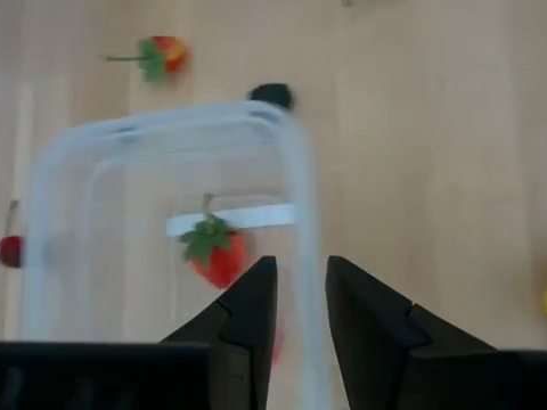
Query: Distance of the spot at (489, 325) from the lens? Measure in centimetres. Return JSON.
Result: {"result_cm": 18.5}
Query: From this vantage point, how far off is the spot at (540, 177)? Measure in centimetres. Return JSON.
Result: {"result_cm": 19.0}
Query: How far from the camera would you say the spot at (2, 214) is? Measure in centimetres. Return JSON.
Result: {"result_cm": 26.2}
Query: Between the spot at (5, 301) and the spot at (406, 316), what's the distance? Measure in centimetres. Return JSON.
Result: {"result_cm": 28.3}
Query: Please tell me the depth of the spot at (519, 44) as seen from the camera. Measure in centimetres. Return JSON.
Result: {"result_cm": 20.2}
